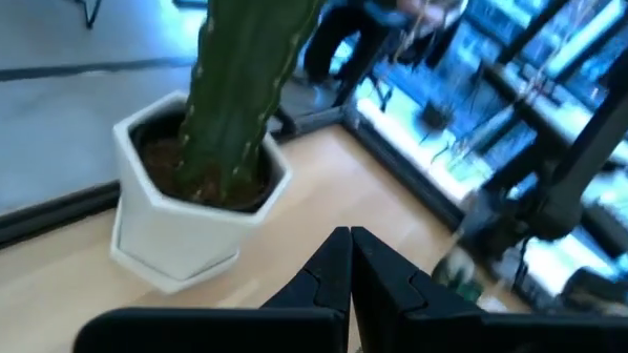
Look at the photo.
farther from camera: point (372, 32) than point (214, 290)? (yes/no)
yes
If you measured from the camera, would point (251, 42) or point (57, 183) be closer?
point (251, 42)
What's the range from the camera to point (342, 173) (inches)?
~22.9 inches
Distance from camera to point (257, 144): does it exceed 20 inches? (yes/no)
no
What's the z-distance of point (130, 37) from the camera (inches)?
~77.8 inches
